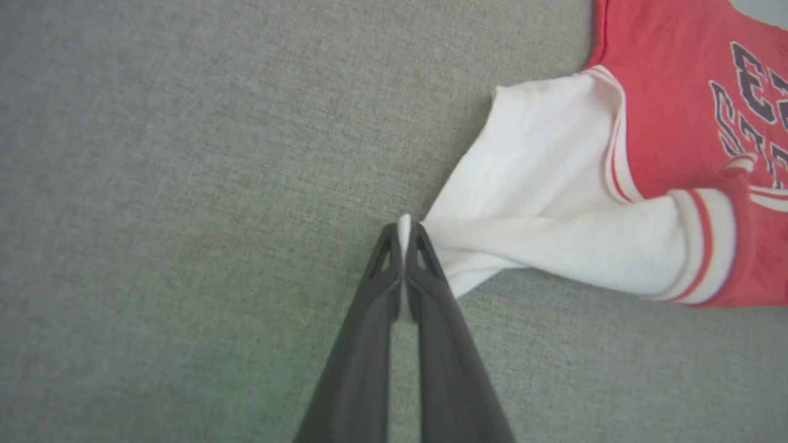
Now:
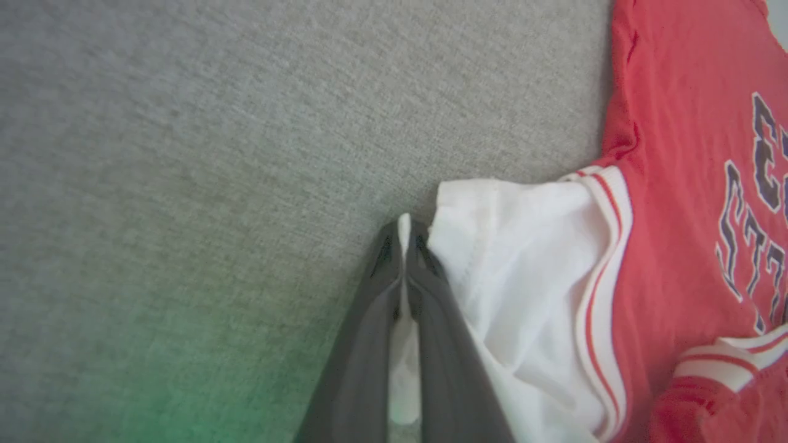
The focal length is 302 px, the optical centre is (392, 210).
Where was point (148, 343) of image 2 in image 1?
[290, 415]
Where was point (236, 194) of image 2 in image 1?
[337, 298]
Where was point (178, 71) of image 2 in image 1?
[292, 221]
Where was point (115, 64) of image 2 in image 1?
[252, 225]
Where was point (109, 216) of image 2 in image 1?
[259, 327]
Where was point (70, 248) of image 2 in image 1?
[236, 353]
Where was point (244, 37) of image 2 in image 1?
[329, 189]
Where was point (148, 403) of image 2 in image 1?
out of view
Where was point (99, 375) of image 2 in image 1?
out of view
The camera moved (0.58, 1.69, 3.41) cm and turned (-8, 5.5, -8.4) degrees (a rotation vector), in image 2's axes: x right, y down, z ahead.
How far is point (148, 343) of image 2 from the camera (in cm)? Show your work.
In image 1: (290, 415)
Lens distortion: too large to triangulate
Depth by eye ≈ 7.0 cm
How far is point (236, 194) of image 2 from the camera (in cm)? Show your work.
In image 1: (337, 298)
Lens distortion: small
Corrected for the turn = (337, 298) rotated by (8, -5.5, 8.4) degrees = (299, 244)
Parallax in x = 299 − 236 = 63 px
Pixels from centre = 299 − 392 = -93 px
Depth = (focal length × move right − pixels from centre × move ahead) ÷ parallax = (302 × 0.58 − (-93) × 3.41) ÷ 63 = (175.16 − (-317.13)) ÷ 63 = 492.29 ÷ 63 = 7.8 cm
